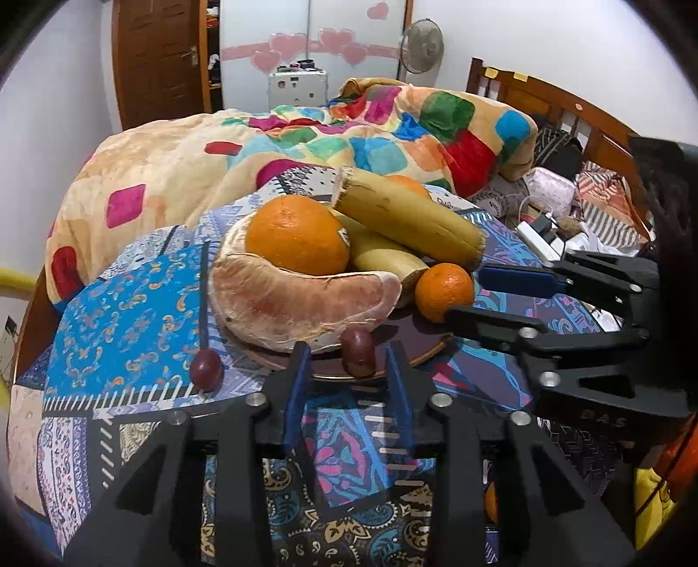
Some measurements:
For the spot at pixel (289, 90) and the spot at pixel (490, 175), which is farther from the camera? The spot at pixel (289, 90), by depth.
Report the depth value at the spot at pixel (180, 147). I'd say 475 millimetres.
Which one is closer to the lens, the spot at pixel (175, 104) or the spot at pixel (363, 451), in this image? Going with the spot at pixel (363, 451).
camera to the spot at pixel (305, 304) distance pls It's roughly 135 millimetres from the lens.
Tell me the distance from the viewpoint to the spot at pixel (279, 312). It's about 131 millimetres away.
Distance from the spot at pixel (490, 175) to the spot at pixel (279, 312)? Straight line: 590 millimetres.
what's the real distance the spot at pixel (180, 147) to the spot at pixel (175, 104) About 2000 millimetres apart.
